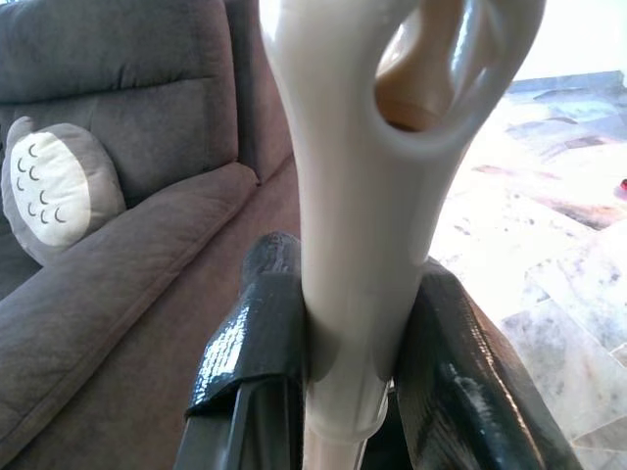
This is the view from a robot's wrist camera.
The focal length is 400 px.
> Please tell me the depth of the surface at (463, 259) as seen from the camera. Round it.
49 inches
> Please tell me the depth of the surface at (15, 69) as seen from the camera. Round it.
35 inches
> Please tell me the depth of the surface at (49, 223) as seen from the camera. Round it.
29 inches
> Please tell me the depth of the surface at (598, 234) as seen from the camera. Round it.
48 inches
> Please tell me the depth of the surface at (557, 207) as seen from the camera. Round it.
54 inches
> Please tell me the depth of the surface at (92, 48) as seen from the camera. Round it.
31 inches
